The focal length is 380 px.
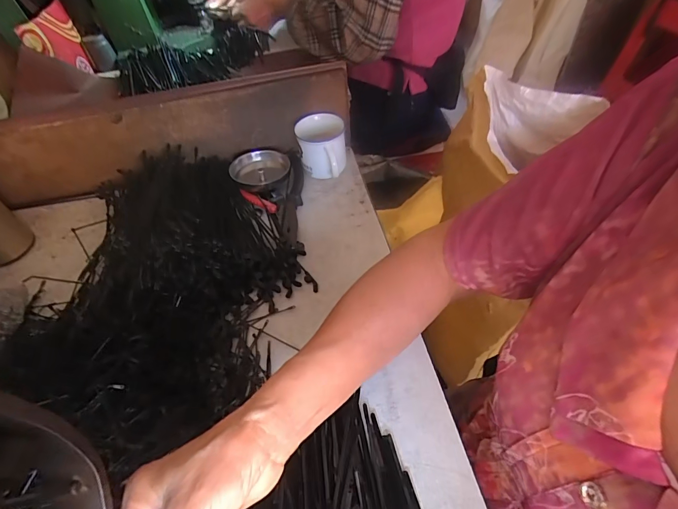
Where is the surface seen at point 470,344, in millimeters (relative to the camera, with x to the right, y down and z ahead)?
(301, 206, 860)

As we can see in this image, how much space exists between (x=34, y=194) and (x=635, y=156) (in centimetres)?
66.8

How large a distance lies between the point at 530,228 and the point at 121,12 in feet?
2.956

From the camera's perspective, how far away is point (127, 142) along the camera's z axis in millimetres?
496

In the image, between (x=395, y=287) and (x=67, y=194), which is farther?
(x=67, y=194)

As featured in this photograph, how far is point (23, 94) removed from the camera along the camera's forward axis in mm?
698

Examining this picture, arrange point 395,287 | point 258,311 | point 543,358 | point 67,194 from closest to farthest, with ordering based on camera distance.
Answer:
point 543,358 < point 395,287 < point 258,311 < point 67,194

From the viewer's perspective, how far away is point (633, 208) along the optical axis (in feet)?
0.632

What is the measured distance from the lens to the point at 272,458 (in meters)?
0.232

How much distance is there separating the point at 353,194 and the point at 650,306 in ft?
1.169

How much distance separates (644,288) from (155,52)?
899 mm

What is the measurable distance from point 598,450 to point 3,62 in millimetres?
973

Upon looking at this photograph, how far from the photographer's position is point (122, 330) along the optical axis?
1.142 feet

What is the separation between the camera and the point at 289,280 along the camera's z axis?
15.84 inches

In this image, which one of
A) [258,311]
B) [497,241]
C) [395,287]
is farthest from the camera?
[258,311]

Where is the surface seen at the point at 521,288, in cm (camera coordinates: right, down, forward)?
(14.5, 2.7, 29.8)

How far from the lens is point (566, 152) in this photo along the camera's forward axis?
238mm

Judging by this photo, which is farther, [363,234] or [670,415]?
[363,234]

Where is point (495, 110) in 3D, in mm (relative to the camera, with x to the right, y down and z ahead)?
(316, -290, 762)

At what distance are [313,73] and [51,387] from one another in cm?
43.7

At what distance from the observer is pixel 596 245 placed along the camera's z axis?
211 mm

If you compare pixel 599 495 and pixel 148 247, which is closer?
pixel 599 495

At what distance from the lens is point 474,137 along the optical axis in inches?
28.22
